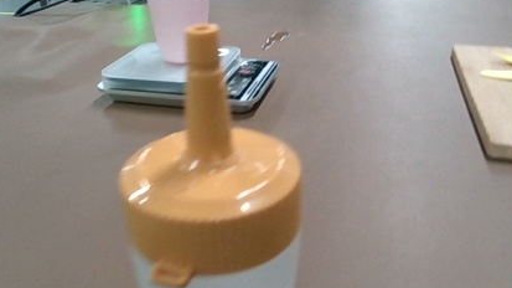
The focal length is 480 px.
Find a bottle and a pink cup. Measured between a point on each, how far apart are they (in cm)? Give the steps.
Bottle: pixel (210, 193), depth ≈ 12.2 cm
Pink cup: pixel (177, 6), depth ≈ 54.9 cm
Gap across the image ≈ 18.4 cm
Depth gap = 54.9 - 12.2 = 42.7 cm
Distance = √(gap across the image² + depth gap²) = √(18.4² + 42.7²) = 46.5 cm
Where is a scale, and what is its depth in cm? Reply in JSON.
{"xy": [141, 77], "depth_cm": 55.9}
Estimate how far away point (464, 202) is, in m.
0.39
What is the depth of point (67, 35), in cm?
86.7
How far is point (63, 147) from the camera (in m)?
0.48
